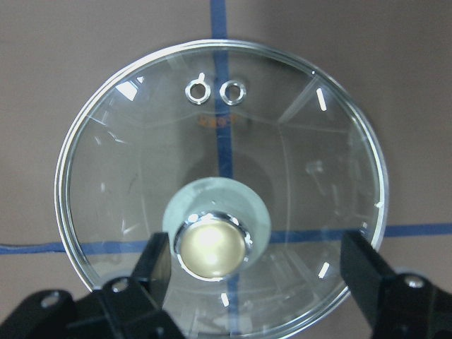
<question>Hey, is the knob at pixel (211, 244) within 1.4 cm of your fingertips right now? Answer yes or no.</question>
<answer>no</answer>
